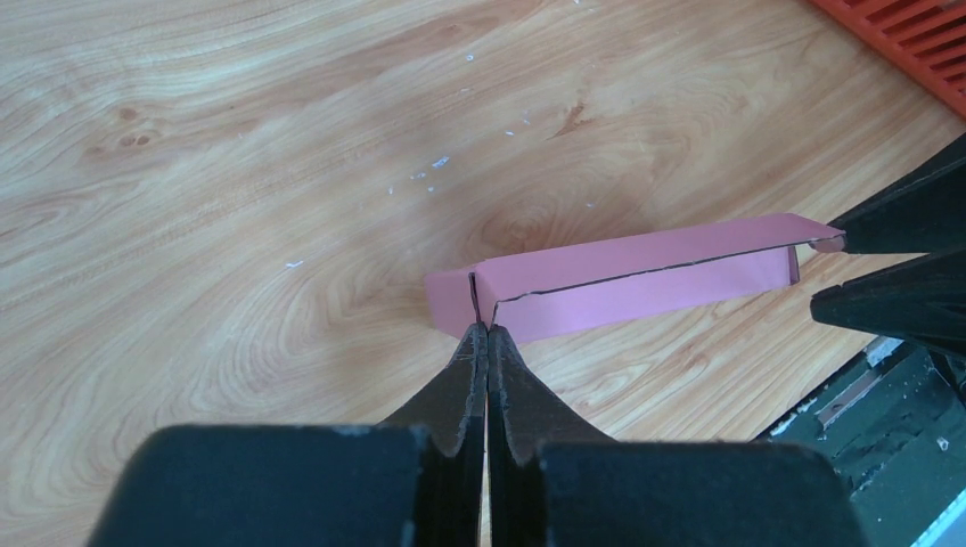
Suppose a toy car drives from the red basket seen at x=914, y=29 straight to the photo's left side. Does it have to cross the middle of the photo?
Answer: yes
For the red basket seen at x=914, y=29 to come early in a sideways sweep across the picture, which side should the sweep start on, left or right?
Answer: right
